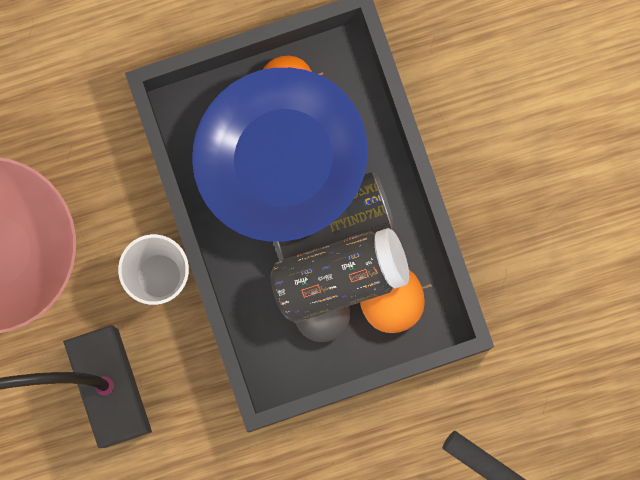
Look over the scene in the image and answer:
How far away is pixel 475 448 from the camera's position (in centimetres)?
244.5

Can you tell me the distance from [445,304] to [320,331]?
0.140 meters

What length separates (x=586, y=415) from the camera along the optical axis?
2.565 m

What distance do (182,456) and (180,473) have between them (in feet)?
0.057

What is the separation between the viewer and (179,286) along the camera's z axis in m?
2.515

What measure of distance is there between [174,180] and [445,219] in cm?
27.4

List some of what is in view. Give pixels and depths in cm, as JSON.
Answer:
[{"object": "cup", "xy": [153, 269], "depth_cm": 257.5}, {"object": "jar", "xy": [339, 275], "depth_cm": 245.1}]

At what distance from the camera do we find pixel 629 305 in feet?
8.447

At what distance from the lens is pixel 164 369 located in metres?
2.570

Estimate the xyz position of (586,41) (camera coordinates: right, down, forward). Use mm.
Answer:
(276, -205, 2599)

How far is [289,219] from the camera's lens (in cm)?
250.2

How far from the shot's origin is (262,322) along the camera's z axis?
2571 mm

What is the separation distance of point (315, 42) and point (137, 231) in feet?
0.880

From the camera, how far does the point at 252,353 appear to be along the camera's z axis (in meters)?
2.568

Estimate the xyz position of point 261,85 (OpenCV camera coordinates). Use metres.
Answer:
(-0.059, -0.155, 2.526)
